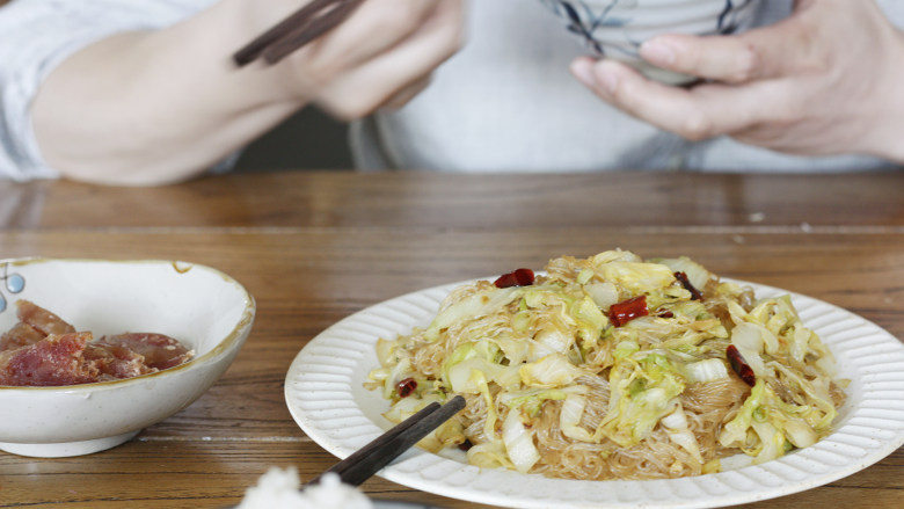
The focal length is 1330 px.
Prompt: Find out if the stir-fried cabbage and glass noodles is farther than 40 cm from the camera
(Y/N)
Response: Y.

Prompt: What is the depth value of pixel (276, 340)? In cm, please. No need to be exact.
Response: 65

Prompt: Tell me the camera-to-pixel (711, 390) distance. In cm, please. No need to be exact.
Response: 54

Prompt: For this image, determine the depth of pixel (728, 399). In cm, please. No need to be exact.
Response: 54

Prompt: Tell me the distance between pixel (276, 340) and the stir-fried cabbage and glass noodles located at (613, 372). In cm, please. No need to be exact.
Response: 19

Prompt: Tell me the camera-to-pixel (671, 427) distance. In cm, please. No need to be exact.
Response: 52

